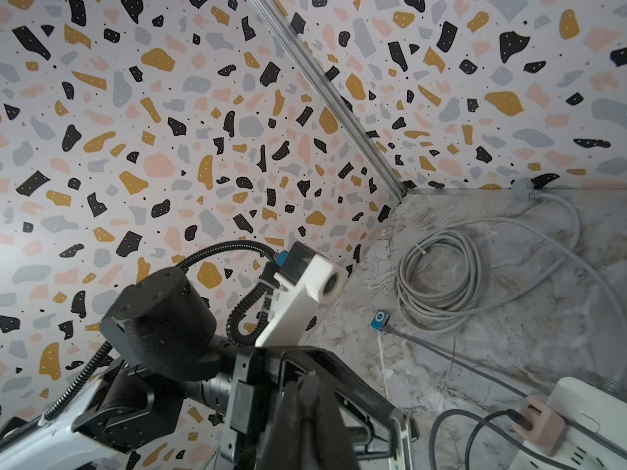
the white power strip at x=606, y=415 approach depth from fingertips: 12.3 cm
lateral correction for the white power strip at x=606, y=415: right
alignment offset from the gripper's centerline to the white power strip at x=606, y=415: right 31.8 cm, then down 19.8 cm
